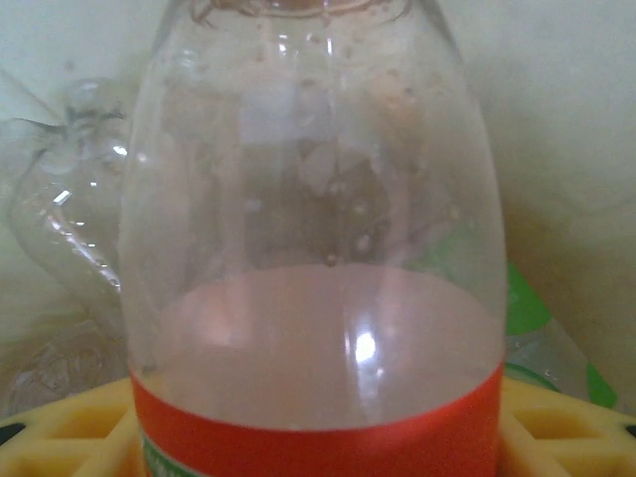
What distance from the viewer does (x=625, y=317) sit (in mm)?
129

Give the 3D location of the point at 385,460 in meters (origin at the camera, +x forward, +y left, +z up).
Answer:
(0.051, -0.009, -0.029)

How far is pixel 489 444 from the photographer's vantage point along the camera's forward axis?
0.202 feet

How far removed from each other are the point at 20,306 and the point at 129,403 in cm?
11.5

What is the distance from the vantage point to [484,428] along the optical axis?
0.06 meters

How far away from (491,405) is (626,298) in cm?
9.6

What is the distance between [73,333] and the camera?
158 millimetres

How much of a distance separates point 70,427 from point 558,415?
0.09 m

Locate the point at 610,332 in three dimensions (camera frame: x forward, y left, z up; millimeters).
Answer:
(135, -102, -32)

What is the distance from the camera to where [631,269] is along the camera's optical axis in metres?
0.12

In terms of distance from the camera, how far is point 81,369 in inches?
6.01

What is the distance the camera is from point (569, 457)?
57 millimetres

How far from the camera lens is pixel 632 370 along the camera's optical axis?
0.13 meters

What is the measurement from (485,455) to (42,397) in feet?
0.52

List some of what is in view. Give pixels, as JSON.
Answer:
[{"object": "clear bottles", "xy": [71, 209]}, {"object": "red-banded bottle", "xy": [318, 297]}]
